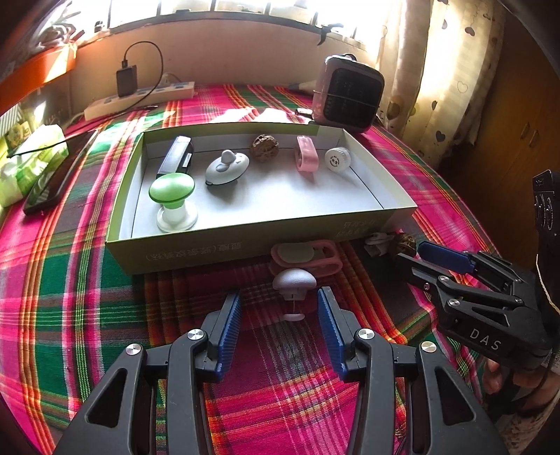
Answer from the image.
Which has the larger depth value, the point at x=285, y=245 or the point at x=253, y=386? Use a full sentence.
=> Depth comparison of the point at x=285, y=245 and the point at x=253, y=386: the farther is the point at x=285, y=245.
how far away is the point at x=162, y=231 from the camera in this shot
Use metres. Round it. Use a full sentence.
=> From where the picture was taken, the point at x=162, y=231 is about 0.14 m away.
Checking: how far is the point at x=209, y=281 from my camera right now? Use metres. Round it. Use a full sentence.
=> Measured from the camera, the point at x=209, y=281 is 0.13 m away.
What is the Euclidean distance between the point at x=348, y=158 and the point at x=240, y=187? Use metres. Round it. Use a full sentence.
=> The point at x=348, y=158 and the point at x=240, y=187 sit about 0.12 m from each other.
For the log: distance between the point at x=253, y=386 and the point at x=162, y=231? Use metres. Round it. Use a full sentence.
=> Measured point to point, the point at x=253, y=386 and the point at x=162, y=231 are 0.12 m apart.
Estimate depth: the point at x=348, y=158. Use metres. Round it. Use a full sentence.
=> The distance between the lens and the point at x=348, y=158 is 0.22 m.
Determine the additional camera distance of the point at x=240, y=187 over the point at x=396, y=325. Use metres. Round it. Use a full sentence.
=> In this image, the point at x=240, y=187 is behind the point at x=396, y=325 by roughly 0.05 m.
